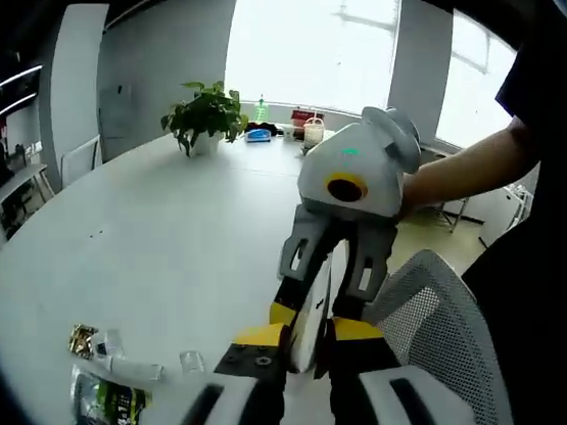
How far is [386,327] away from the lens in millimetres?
248

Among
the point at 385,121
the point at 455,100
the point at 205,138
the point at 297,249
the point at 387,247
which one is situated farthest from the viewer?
the point at 455,100

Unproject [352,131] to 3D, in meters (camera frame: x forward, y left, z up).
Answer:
(0.138, -0.047, 0.057)

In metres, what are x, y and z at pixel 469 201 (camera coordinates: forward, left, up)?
(2.031, -2.398, 0.170)

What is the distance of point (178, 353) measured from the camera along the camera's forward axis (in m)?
0.226

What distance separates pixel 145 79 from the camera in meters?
2.016

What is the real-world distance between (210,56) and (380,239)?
8.732 ft

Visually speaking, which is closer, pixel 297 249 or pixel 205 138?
pixel 297 249

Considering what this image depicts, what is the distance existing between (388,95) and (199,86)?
1.845 m

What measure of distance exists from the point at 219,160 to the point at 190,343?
0.738 m

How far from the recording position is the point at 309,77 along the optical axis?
6.313ft

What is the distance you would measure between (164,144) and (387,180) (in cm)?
128.2

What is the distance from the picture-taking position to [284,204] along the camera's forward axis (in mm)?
586

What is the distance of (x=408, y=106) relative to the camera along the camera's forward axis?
5.821ft

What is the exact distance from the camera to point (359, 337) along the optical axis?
8.3cm

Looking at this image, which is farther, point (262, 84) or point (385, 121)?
point (262, 84)

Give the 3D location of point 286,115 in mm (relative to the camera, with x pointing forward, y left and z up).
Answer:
(2173, -17, 1043)

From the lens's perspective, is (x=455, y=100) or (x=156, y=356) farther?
(x=455, y=100)

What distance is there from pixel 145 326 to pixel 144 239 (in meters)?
0.224

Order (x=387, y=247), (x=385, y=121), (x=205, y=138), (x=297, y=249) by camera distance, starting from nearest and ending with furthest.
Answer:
(x=385, y=121)
(x=387, y=247)
(x=297, y=249)
(x=205, y=138)

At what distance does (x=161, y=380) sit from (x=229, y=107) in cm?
91.8

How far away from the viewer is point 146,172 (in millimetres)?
733

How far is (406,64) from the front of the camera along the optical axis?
1.553 meters
